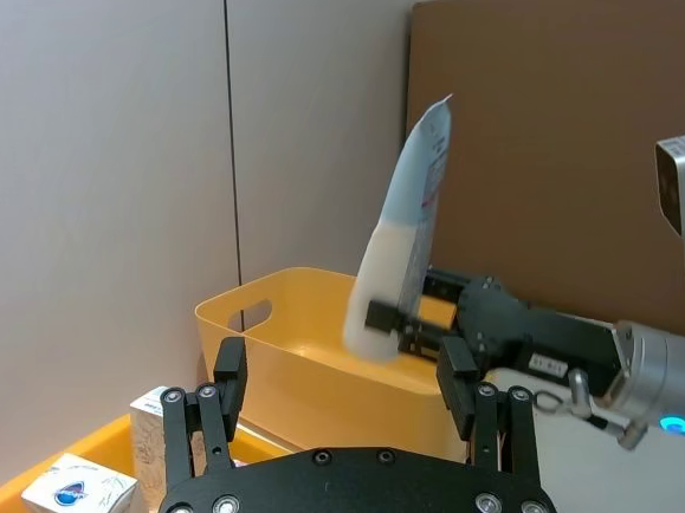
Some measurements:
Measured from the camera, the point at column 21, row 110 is 33.9cm away.
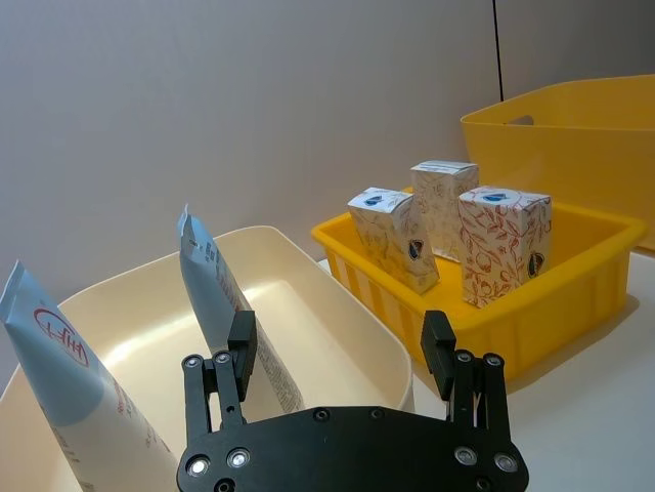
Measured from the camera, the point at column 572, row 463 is 22.2cm away.
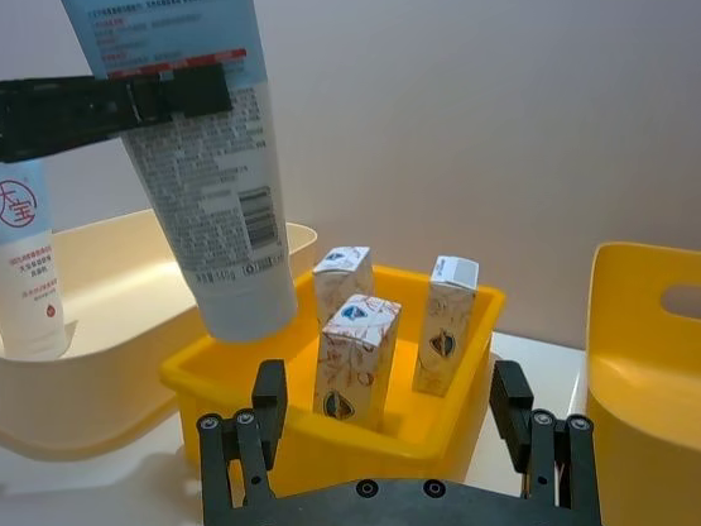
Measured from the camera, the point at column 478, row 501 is 11.2cm away.
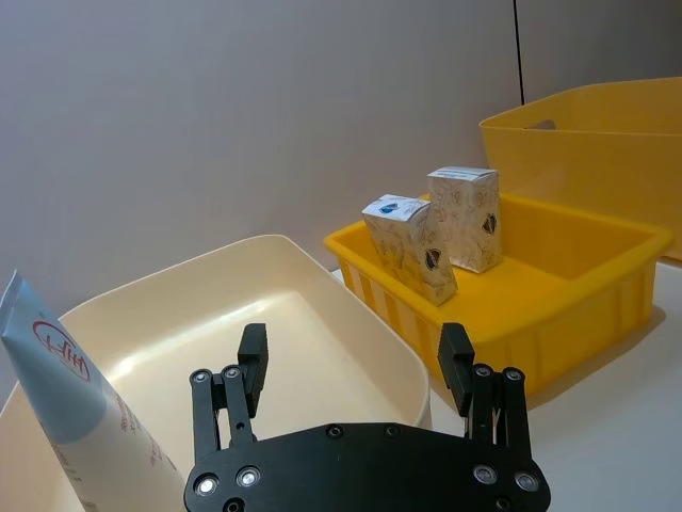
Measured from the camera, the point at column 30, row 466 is 28.6cm away.
